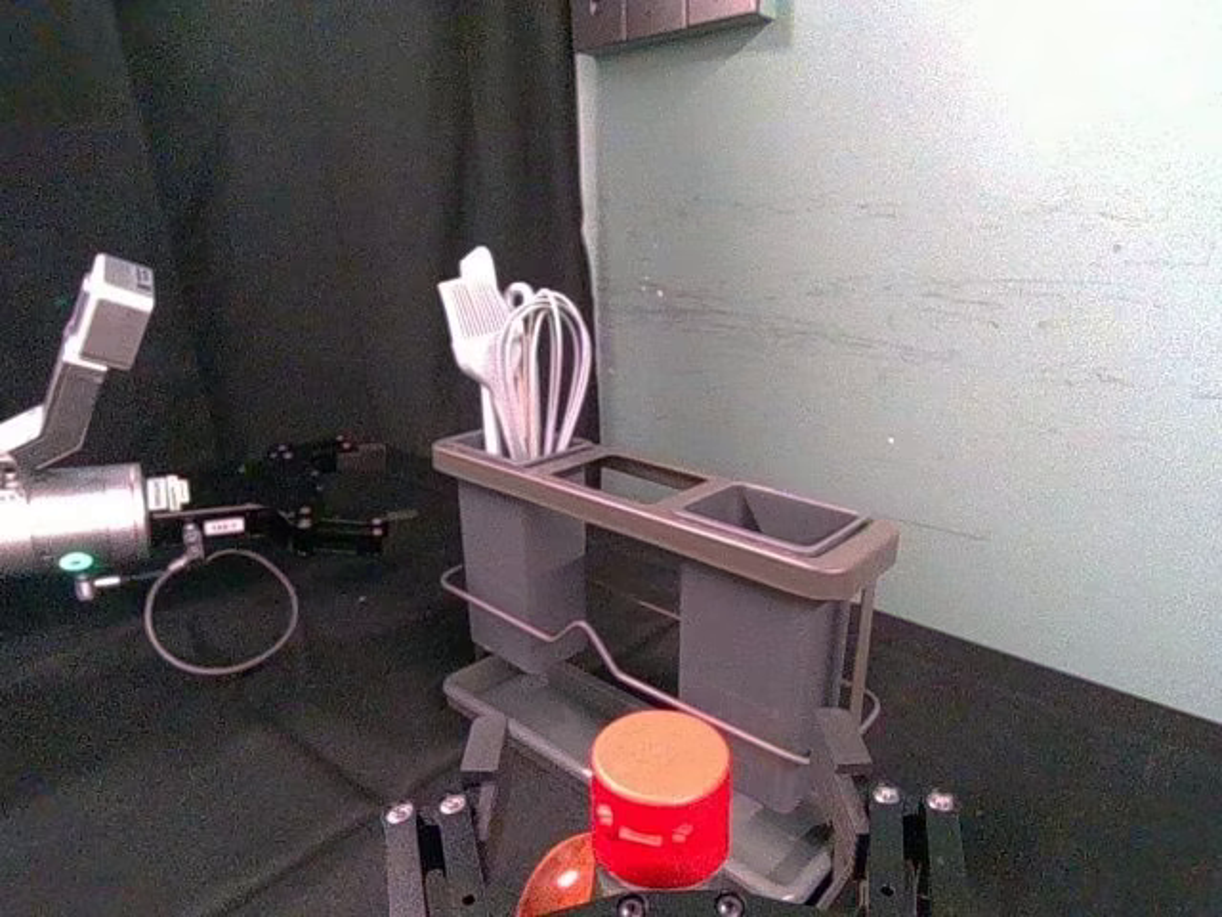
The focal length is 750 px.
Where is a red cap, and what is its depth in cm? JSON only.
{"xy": [657, 799], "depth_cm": 13.9}
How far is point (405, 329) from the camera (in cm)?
94.6
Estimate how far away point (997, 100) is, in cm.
66.7
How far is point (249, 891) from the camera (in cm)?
33.0
